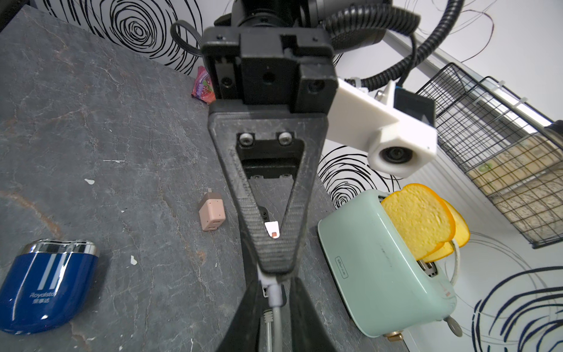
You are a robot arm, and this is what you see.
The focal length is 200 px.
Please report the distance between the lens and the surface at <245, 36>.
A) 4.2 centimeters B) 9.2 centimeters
B) 9.2 centimeters
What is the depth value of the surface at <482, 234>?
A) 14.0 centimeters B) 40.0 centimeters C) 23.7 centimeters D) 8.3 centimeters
B) 40.0 centimeters
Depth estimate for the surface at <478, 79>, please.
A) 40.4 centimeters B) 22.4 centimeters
A) 40.4 centimeters
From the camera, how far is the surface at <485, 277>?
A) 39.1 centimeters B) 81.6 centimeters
A) 39.1 centimeters
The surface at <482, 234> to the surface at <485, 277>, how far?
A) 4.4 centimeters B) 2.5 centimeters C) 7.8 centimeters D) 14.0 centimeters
C) 7.8 centimeters
